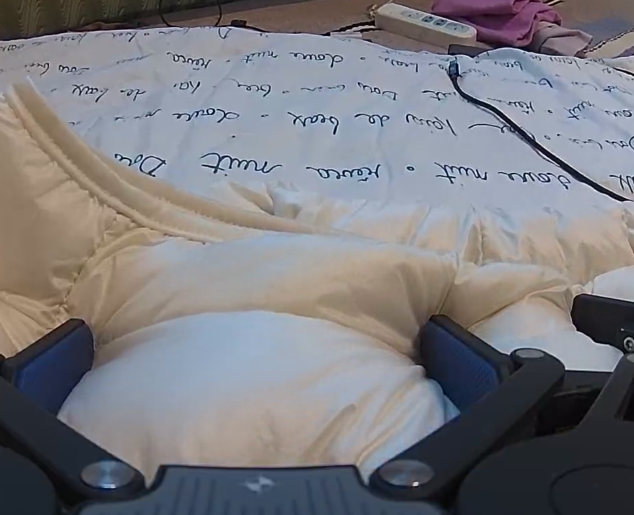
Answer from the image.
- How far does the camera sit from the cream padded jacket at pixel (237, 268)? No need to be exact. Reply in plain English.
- In this image, the depth of the cream padded jacket at pixel (237, 268) is roughly 13 cm.
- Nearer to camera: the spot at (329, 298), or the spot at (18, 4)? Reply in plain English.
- Of the two, the spot at (329, 298) and the spot at (18, 4), the one nearest the camera is the spot at (329, 298).
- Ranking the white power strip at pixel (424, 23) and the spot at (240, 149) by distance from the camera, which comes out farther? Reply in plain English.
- Depth comparison of the white power strip at pixel (424, 23) and the spot at (240, 149): the farther is the white power strip at pixel (424, 23).
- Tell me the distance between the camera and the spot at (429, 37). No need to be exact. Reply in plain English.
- The spot at (429, 37) has a depth from the camera of 72 cm.
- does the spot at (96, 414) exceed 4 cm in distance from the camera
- yes
